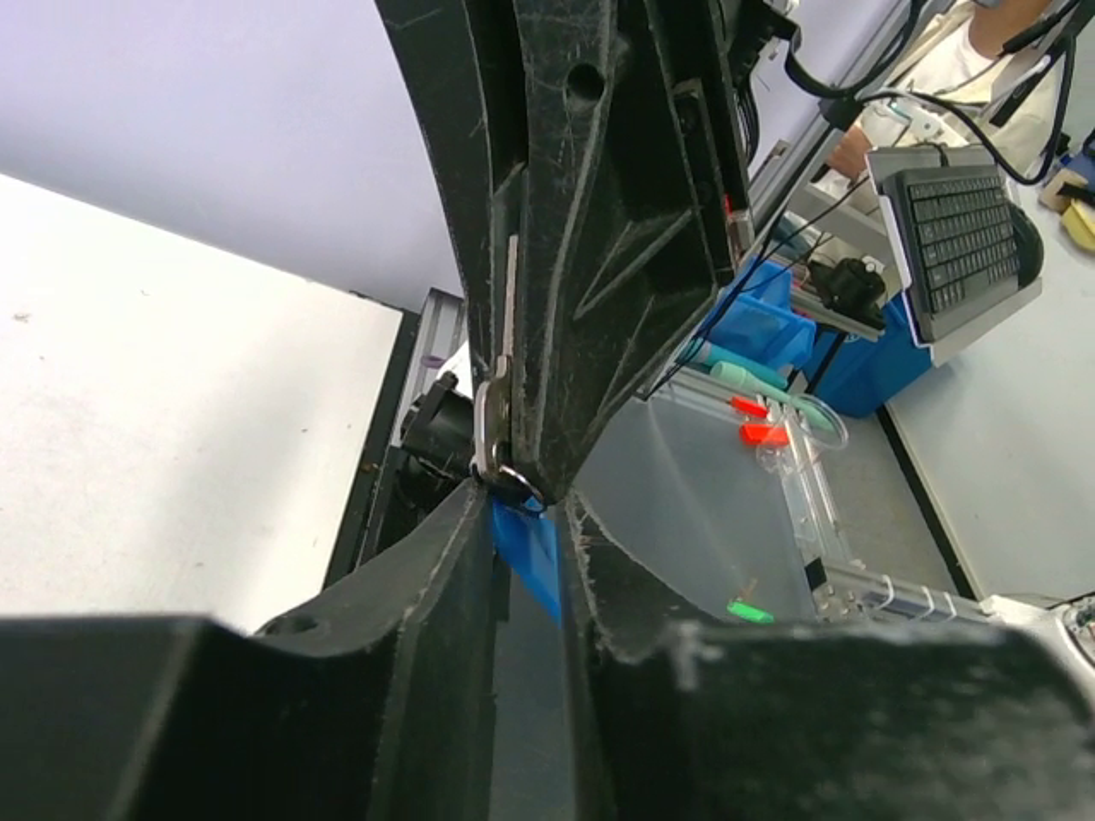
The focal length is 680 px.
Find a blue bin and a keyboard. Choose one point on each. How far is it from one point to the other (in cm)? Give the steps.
Blue bin: at (868, 375), depth: about 257.4 cm
Keyboard: at (952, 209), depth: about 61.6 cm
Gap across the image: about 87.0 cm
Depth gap = 257.4 - 61.6 = 195.8 cm
Straight-line distance = sqrt(gap across the image^2 + depth gap^2) = sqrt(87.0^2 + 195.8^2) = 214.3 cm
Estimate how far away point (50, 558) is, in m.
0.47
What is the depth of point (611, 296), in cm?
15.2
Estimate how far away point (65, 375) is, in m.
0.57
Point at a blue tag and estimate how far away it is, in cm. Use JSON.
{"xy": [526, 537], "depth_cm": 13.5}
